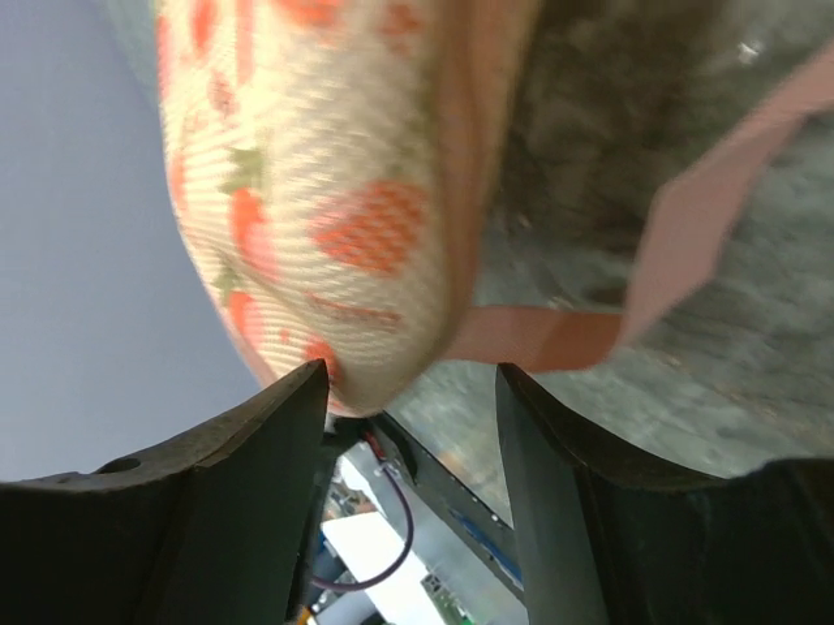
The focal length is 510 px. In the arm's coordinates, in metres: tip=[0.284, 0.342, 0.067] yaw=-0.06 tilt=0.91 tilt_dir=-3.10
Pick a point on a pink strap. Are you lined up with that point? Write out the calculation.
Pink strap: pixel (696, 208)
Where the gripper would land if lowered straight down: (531, 289)
Offset right in the picture ≈ 0.034 m
Offset up in the picture ≈ 0.059 m
Picture right, in the arm's axes = (cos(yaw), sin(yaw)) = (cos(-0.06), sin(-0.06)) = (0.998, -0.060)
Picture up, in the arm's axes = (-sin(yaw), cos(yaw)) = (0.060, 0.998)
Move = offset right · picture right + offset up · picture up = 0.034 · (0.998, -0.060) + 0.059 · (0.060, 0.998) = (0.037, 0.057) m
New position = tip + move = (0.284, 0.342) + (0.037, 0.057) = (0.321, 0.399) m
Distance to move = √(0.037² + 0.057²) = 0.068 m
Lined up (within 0.02 m)? 0.068 ≥ 0.02, so no
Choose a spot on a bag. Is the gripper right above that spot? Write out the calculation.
Bag: pixel (334, 126)
Where the gripper would land if lowered straight down: (531, 289)
Offset right in the picture ≈ -0.015 m
Offset up in the picture ≈ 0.074 m
Picture right, in the arm's axes = (cos(yaw), sin(yaw)) = (cos(-0.06), sin(-0.06)) = (0.998, -0.060)
Picture up, in the arm's axes = (-sin(yaw), cos(yaw)) = (0.060, 0.998)
Move = offset right · picture right + offset up · picture up = -0.015 · (0.998, -0.060) + 0.074 · (0.060, 0.998) = (-0.011, 0.075) m
New position = tip + move = (0.284, 0.342) + (-0.011, 0.075) = (0.273, 0.417) m
Distance to move = √((-0.011)² + 0.075²) = 0.076 m
Lined up (within 0.02 m)? 0.076 ≥ 0.02, so no
